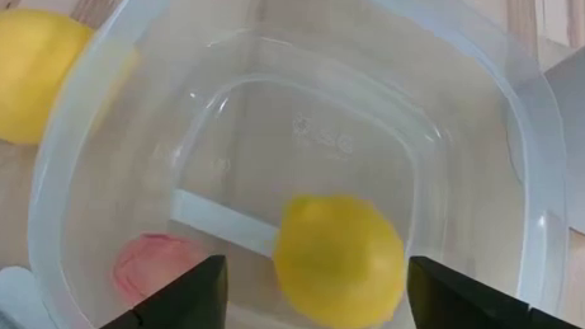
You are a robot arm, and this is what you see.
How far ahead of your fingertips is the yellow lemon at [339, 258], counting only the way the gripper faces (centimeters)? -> 2.5cm
